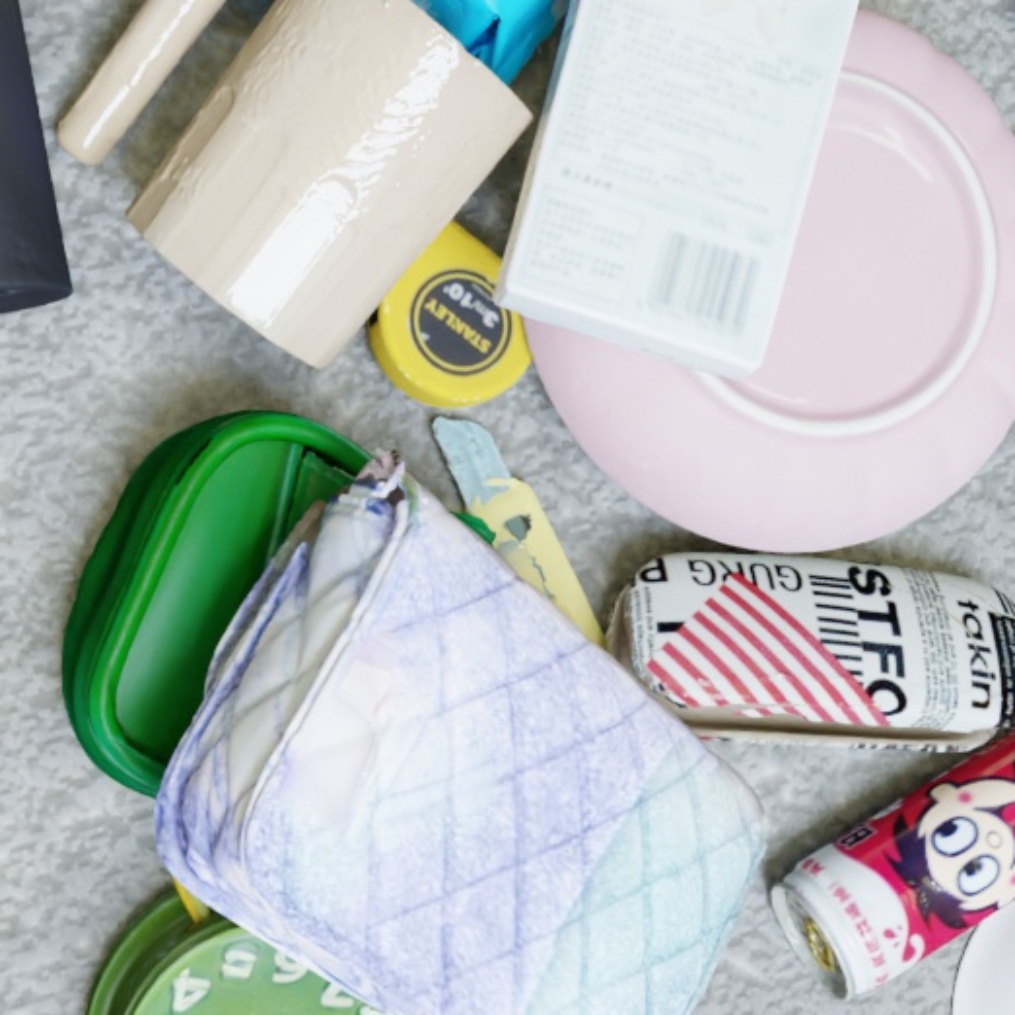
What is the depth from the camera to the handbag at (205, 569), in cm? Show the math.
Edges: (314, 421), (95, 766)
Physical size parallel to the image plane ≈ 13.3 cm
Size in pixels = √((314 − 95)² + (766 − 421)²) = 409 px
Focal length ≈ 1780 px
Distance = focal length × physical size ÷ size in pixels = 1780 × 13.3 ÷ 409 = 57.9 cm
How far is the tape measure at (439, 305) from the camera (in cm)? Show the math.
Edges: (500, 258), (390, 380)
Physical size parallel to the image plane ≈ 5.6 cm
Size in pixels = √((500 − 390)² + (380 − 258)²) = 164 px
Distance = focal length × physical size ÷ size in pixels = 1780 × 5.6 ÷ 164 = 60.8 cm
